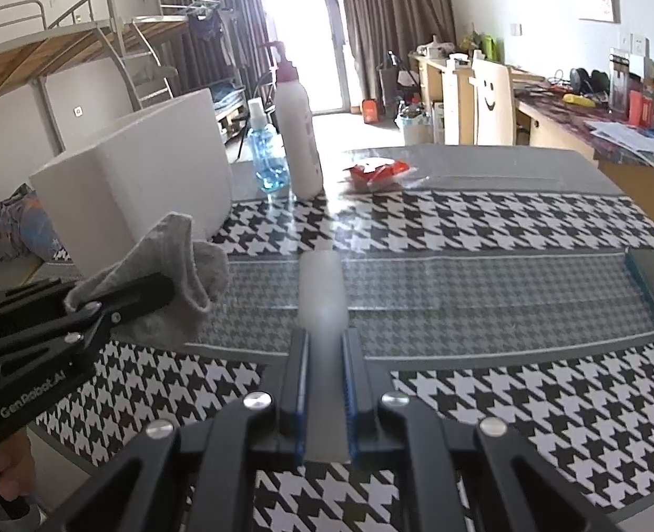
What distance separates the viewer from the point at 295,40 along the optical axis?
3.120 m

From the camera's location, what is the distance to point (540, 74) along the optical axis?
1320 mm

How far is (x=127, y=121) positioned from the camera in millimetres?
340

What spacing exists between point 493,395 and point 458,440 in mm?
133

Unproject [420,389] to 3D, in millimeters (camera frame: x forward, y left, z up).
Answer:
(185, -58, -77)

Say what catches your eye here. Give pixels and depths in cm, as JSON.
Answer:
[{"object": "houndstooth tablecloth", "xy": [482, 234], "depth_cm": 29.2}, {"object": "box", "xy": [140, 177], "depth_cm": 24.0}, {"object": "white soft roll", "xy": [322, 287], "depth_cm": 14.1}]

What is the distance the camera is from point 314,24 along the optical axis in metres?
2.984

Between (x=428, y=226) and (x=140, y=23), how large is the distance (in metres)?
2.479

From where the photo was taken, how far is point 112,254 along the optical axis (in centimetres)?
26.9

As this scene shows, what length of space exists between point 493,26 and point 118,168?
274.2 cm

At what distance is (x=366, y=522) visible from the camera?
0.416 feet

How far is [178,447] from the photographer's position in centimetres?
6.3

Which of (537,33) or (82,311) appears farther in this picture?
(537,33)

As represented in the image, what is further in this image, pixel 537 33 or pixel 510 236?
pixel 537 33

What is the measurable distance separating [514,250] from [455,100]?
1683 mm

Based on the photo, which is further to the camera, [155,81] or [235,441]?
[155,81]

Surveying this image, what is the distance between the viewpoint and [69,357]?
89 millimetres

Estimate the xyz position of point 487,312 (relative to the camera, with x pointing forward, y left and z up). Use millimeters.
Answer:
(221, -121, -36)
